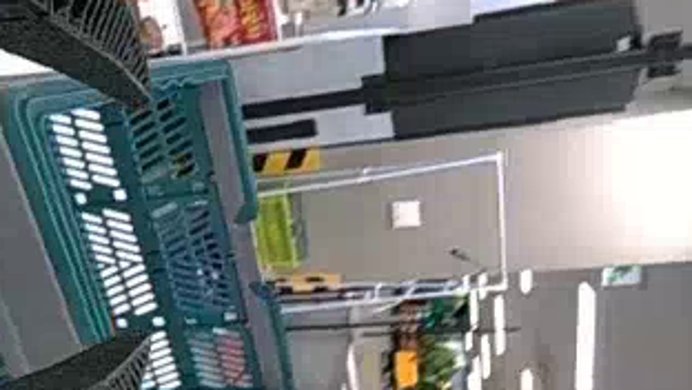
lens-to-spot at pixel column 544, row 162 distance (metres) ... 2.17
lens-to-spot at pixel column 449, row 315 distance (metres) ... 7.19
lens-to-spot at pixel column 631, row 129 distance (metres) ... 2.09
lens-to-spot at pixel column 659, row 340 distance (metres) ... 2.97
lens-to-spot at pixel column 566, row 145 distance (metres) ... 2.13
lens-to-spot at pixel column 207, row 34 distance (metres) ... 1.44
